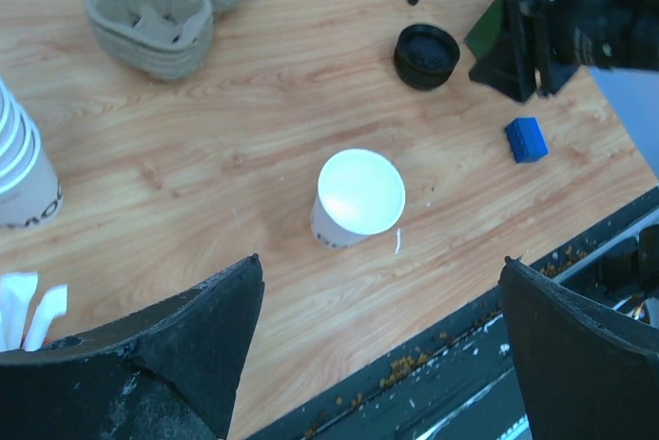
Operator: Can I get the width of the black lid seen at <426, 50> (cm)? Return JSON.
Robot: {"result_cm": 8.7}
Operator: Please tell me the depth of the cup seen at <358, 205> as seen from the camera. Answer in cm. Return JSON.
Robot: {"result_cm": 39.6}
